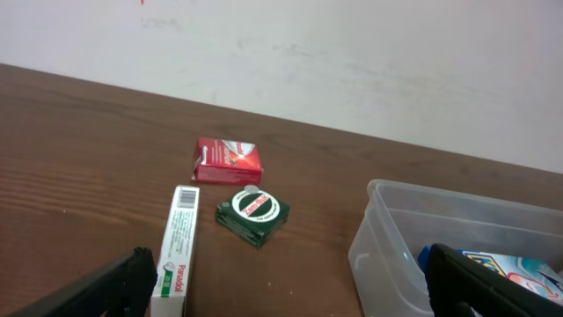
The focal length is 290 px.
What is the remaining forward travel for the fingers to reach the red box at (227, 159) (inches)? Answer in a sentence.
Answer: The axial distance from the jaws to the red box at (227, 159) is 10.8 in.
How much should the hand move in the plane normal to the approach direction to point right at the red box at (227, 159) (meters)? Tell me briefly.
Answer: It's 0.076 m left and 0.098 m down.
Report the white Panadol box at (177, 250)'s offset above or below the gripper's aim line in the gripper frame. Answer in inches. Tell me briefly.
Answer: You'd move 3.6 in down.
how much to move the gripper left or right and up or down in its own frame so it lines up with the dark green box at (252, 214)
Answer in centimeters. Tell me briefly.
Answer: You'd move 3.4 cm left and 12.3 cm down.
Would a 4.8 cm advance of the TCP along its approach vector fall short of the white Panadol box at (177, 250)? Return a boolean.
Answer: true
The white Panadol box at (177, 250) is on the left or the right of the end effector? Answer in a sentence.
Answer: The lateral correction needed for the white Panadol box at (177, 250) is to the left.
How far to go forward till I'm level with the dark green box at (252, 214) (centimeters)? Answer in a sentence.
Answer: In the pointing direction, the distance still to close between the jaws and the dark green box at (252, 214) is 18.9 cm.
